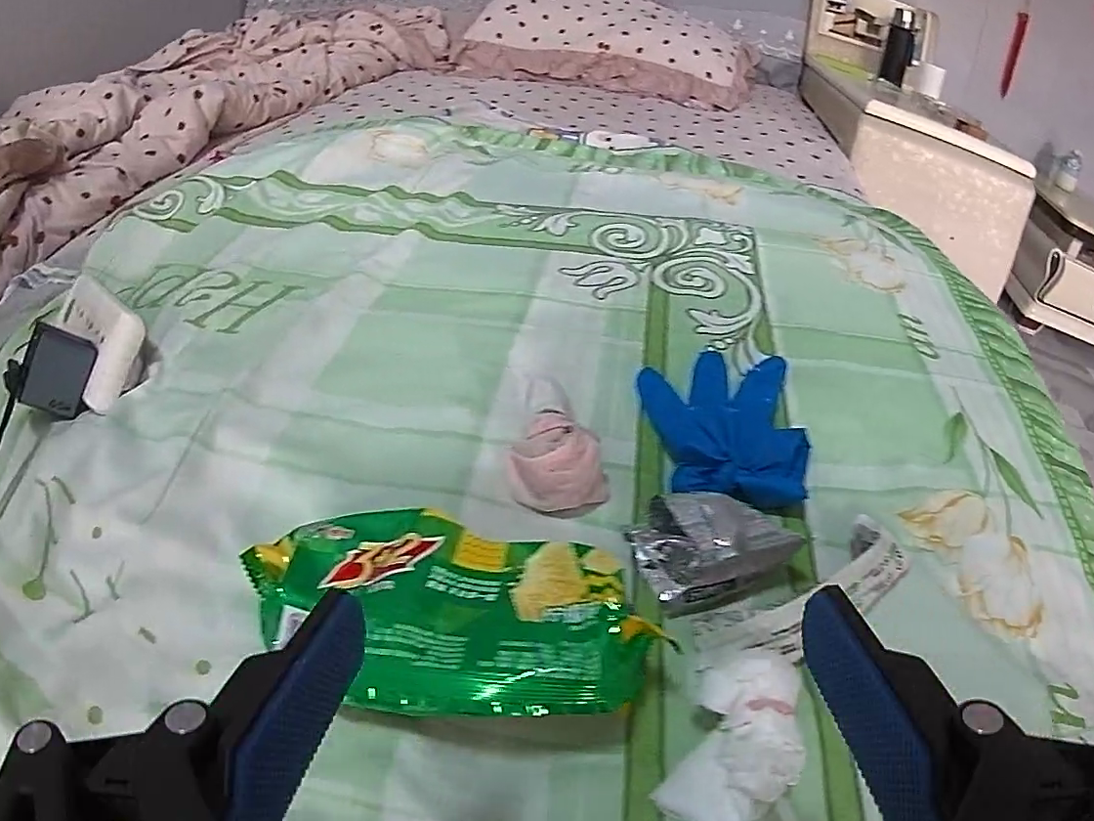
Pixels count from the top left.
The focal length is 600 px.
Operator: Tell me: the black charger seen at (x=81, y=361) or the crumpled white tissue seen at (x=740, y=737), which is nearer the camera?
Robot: crumpled white tissue
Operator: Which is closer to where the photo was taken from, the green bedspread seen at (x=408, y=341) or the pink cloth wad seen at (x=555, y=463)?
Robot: pink cloth wad
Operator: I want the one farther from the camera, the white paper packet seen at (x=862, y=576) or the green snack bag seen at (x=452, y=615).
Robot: white paper packet
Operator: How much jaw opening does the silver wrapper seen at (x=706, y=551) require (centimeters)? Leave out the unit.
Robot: 6.4
